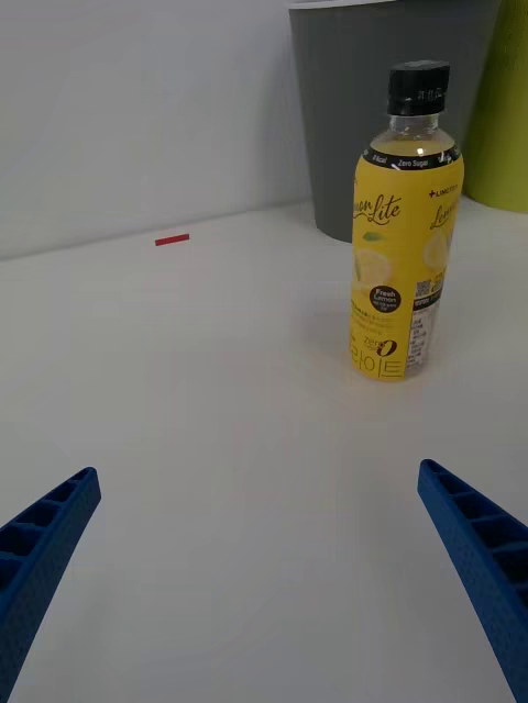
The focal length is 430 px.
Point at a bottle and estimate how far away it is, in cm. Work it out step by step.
Location: (402, 232)
Edge pixels: (353, 217), (454, 223)
Apparent span = √((454 - 353)² + (223 - 217)²) = 101 px
Physical span ≈ 6.0 cm
Depth = focal length × physical span / apparent span = 430 × 6.0 / 101 = 25.5 cm
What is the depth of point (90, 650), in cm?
21.2
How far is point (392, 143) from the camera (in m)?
0.239
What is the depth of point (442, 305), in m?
0.406
